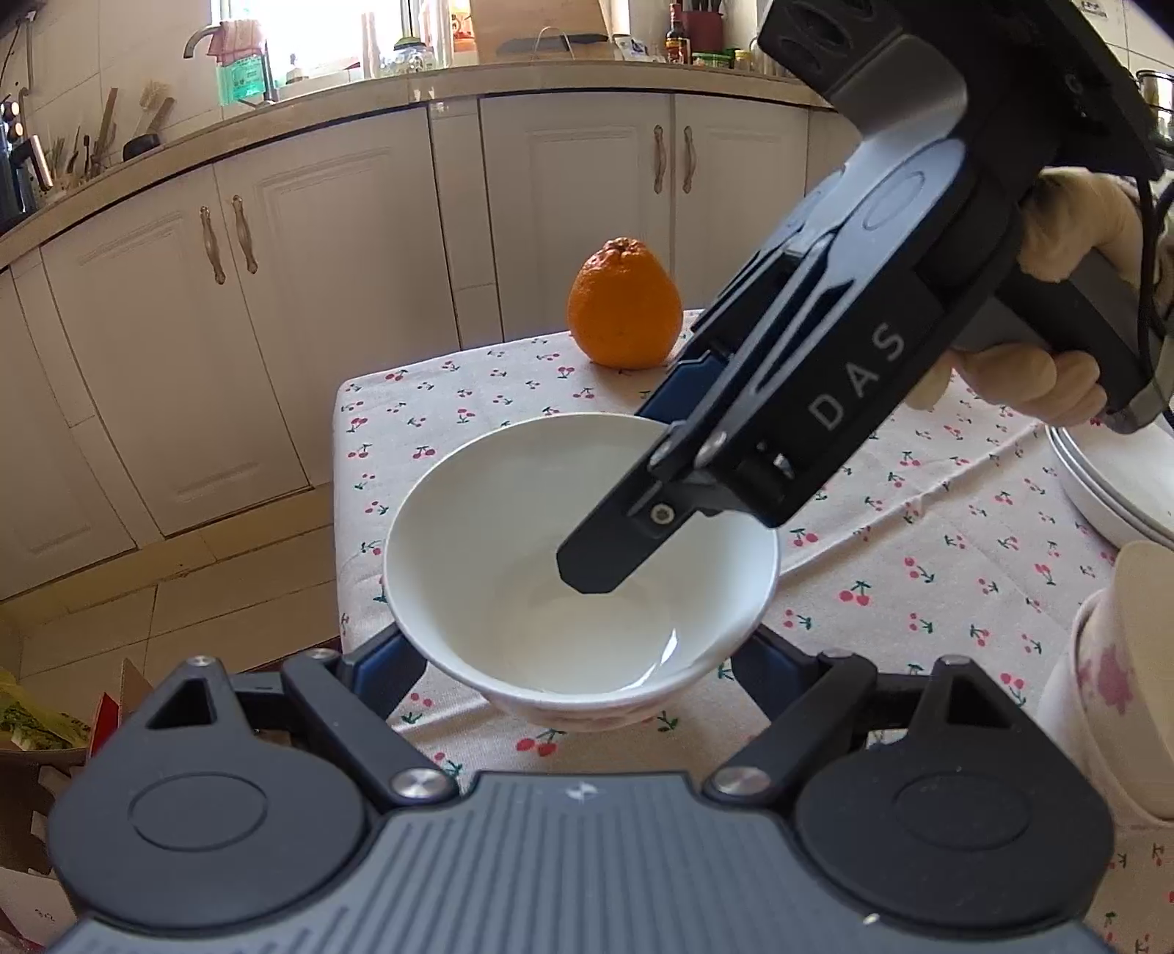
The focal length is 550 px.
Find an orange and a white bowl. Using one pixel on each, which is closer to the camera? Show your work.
Orange: pixel (624, 305), depth ~ 34.4 cm
White bowl: pixel (514, 529), depth ~ 19.0 cm
Depths: 19.0 < 34.4
Closer: white bowl
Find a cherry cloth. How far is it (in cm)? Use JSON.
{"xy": [918, 573], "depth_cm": 22.6}
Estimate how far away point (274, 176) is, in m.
0.67
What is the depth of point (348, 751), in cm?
6.4
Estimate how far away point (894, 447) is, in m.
0.31
